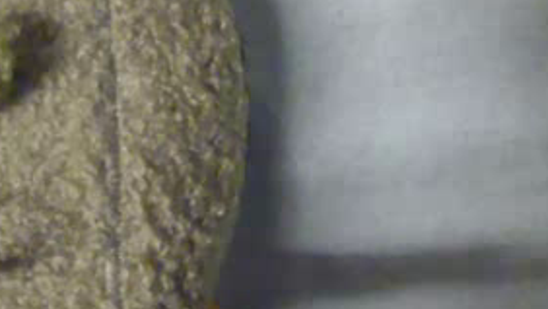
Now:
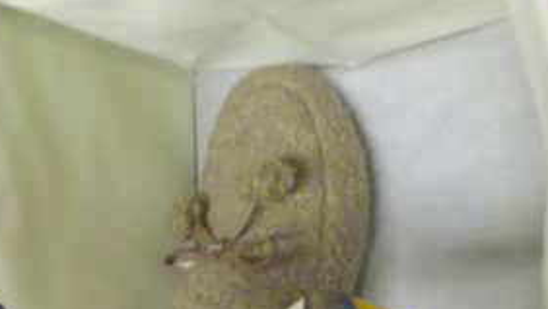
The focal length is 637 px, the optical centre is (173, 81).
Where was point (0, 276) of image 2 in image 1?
out of view
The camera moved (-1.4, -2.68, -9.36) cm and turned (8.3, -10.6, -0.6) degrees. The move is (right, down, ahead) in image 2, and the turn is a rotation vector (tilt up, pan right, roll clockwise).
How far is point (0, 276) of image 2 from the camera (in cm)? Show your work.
Match in image 1: out of view, so can't triangulate
Depth by eye: about 23.1 cm
